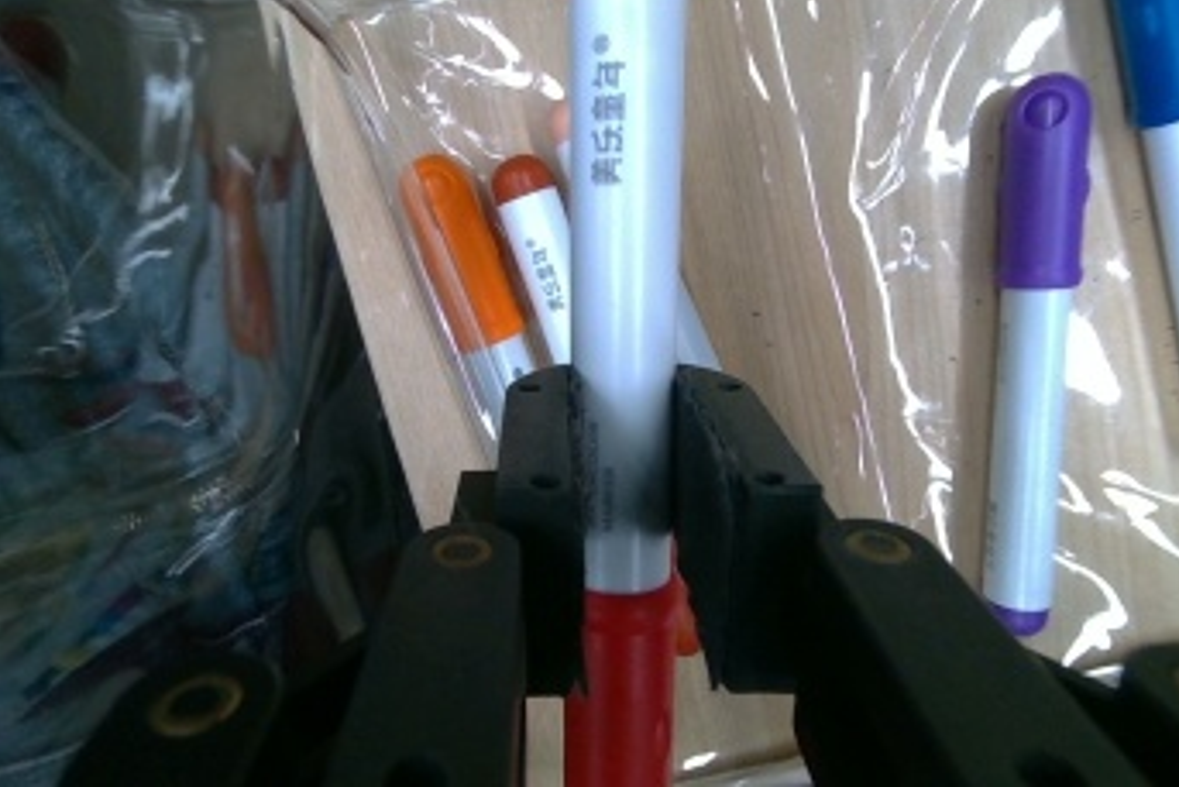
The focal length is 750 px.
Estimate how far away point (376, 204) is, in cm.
19.1
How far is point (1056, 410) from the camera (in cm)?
17.8
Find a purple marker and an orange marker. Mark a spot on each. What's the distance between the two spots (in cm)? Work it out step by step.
Purple marker: pixel (1050, 115), depth ≈ 16.5 cm
Orange marker: pixel (465, 280), depth ≈ 18.0 cm
Gap in the image plane ≈ 13.7 cm
Depth gap = 18.0 - 16.5 = 1.5 cm
Total distance = √(gap in the image plane² + depth gap²) = √(13.7² + 1.5²) = 13.8 cm
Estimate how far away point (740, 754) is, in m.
0.218
